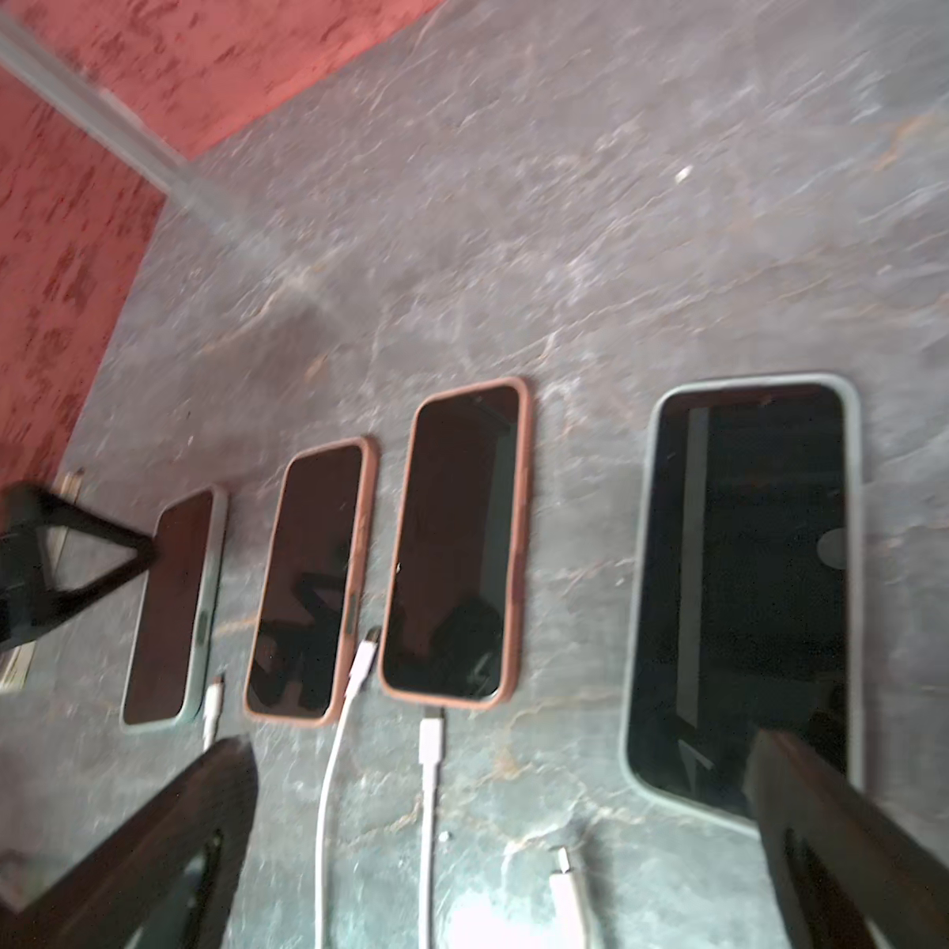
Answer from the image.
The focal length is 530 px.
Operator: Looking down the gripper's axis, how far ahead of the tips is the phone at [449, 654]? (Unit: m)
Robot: about 0.124 meters
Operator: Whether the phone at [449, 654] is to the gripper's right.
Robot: no
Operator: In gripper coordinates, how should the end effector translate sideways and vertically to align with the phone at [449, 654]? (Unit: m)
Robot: 0.023 meters to the left; 0.097 meters down
